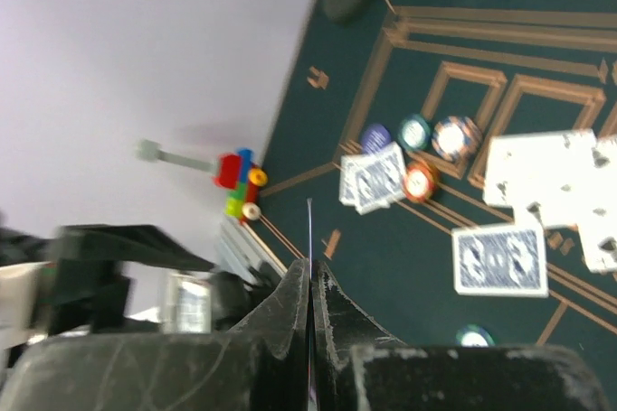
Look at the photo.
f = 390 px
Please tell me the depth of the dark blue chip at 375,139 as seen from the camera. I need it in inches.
Approximately 20 in
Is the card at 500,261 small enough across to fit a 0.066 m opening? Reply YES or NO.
NO
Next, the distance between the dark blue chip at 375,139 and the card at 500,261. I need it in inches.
Approximately 9 in
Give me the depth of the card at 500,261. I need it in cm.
Approximately 37 cm
